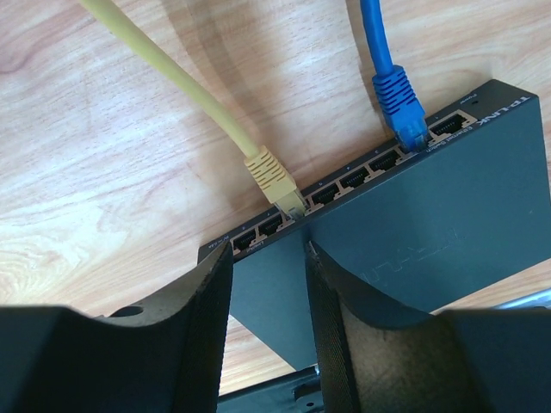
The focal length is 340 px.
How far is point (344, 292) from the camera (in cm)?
8.9
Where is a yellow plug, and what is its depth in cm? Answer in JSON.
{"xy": [274, 179], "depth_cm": 13.8}
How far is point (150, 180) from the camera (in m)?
0.150
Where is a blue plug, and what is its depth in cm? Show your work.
Pixel: (400, 103)
Edges: (385, 118), (418, 102)
Size in the image = √((418 − 385)² + (118 − 102)²) = 37 px
Physical size ≈ 1.3 cm
Depth = focal length × physical size ÷ size in the image = 340 × 1.3 ÷ 37 = 11.9 cm
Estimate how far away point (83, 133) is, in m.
0.134
